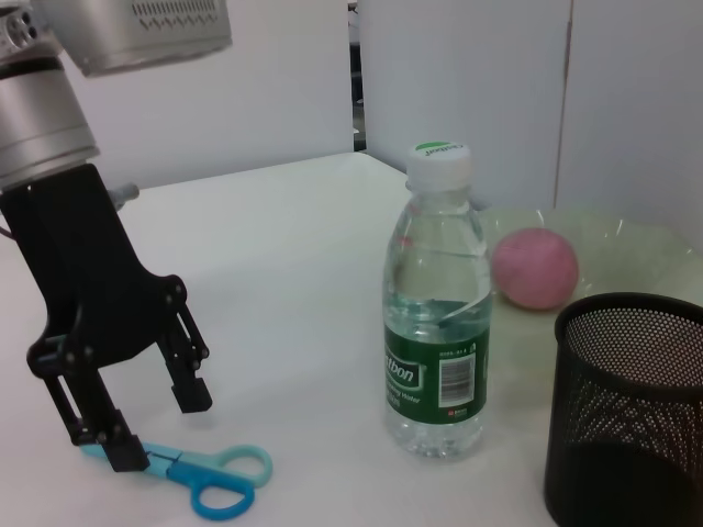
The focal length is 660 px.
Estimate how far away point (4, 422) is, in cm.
43.6
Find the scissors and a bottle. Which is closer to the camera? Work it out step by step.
Scissors: pixel (196, 471), depth: about 38.0 cm
Bottle: pixel (437, 269), depth: about 34.0 cm
Depths: 34.0 < 38.0
Answer: bottle
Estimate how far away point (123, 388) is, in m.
0.465
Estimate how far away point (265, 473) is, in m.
0.382
